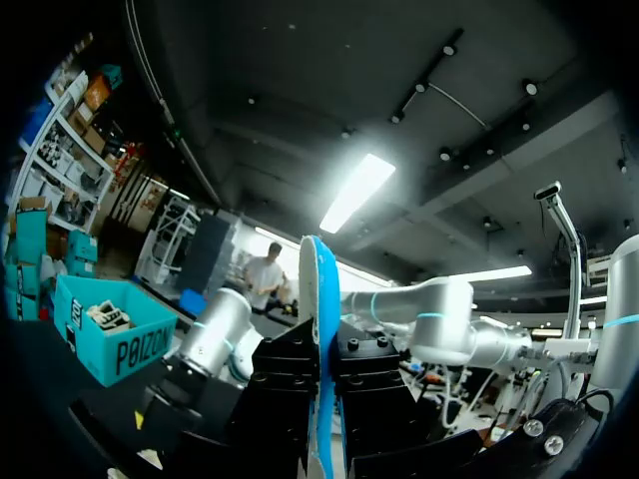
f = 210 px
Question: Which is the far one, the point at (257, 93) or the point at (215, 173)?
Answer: The point at (215, 173)

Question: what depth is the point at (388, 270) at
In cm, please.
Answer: 565 cm

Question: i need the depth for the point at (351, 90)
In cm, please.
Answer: 179 cm

